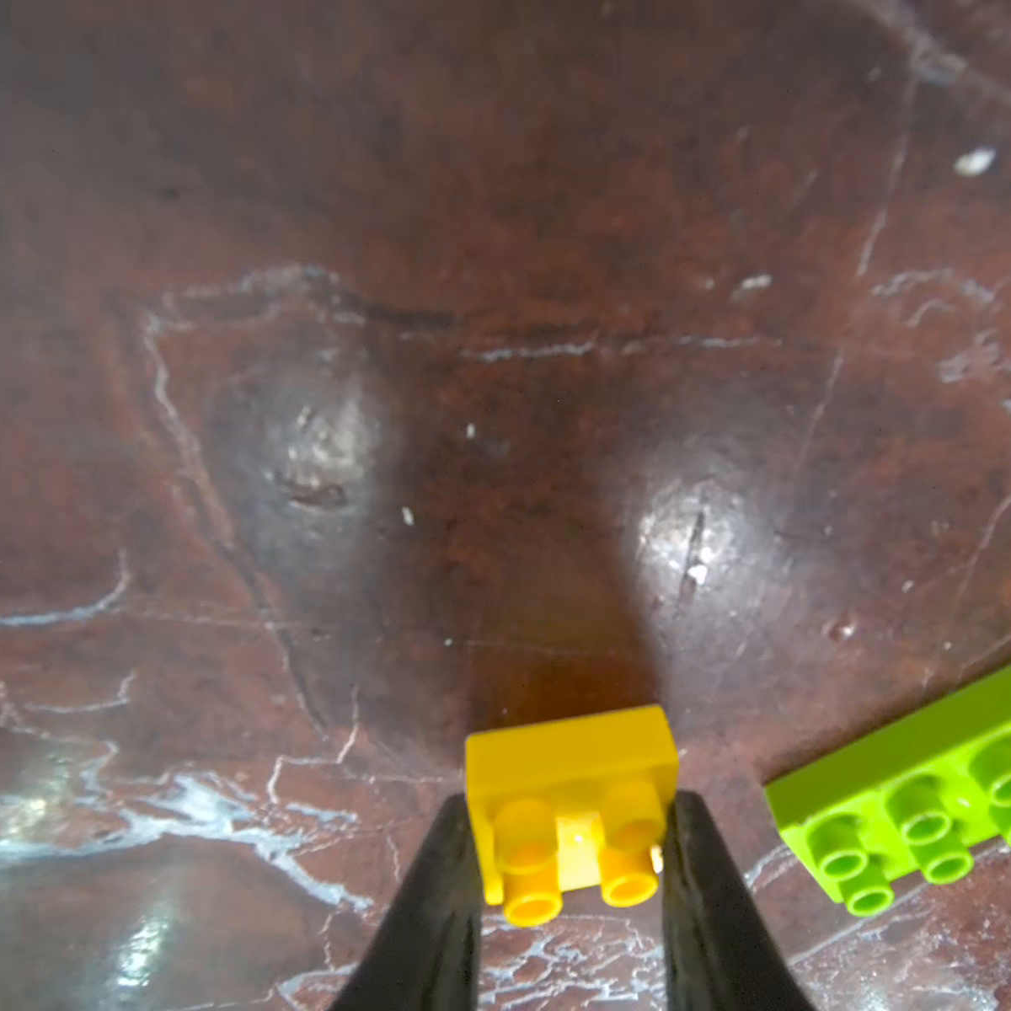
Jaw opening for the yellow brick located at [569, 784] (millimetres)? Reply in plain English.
It's about 30 mm across.
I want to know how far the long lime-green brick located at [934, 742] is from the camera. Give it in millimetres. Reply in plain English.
Roughly 101 mm from the viewpoint.
